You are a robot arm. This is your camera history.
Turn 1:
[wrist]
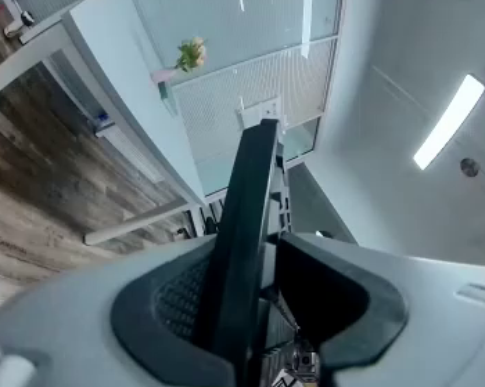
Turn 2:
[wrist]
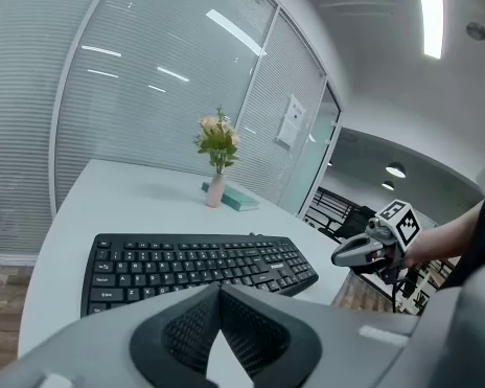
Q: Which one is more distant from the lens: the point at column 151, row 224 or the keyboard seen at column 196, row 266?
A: the point at column 151, row 224
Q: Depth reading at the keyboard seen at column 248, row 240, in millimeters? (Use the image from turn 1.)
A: approximately 90 millimetres
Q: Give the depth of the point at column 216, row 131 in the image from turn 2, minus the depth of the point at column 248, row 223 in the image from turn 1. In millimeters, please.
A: 357 millimetres
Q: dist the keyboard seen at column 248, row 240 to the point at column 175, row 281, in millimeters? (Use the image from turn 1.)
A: approximately 32 millimetres
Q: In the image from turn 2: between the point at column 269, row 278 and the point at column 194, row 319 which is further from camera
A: the point at column 269, row 278
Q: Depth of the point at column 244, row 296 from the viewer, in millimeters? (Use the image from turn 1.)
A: approximately 82 millimetres
